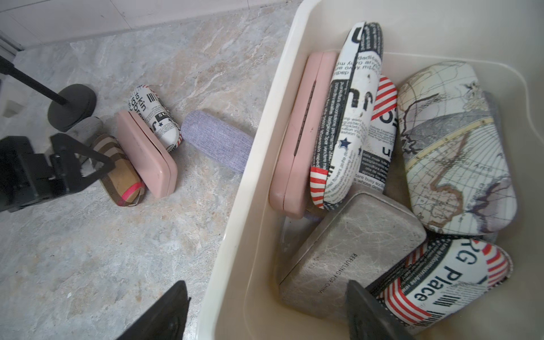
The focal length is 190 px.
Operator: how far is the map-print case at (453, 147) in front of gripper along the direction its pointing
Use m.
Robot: 0.096 m
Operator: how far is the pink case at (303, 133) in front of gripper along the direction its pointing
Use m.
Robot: 0.113 m
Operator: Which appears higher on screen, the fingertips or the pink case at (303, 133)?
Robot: The pink case at (303, 133)
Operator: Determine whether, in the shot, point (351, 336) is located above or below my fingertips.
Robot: Below
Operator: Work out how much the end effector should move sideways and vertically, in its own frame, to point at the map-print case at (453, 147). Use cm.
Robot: 16.0 cm to the right, then 3.9 cm up
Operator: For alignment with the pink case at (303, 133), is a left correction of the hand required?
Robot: No
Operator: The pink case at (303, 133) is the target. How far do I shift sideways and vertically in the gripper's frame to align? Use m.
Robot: 0.035 m to the right, then 0.046 m up
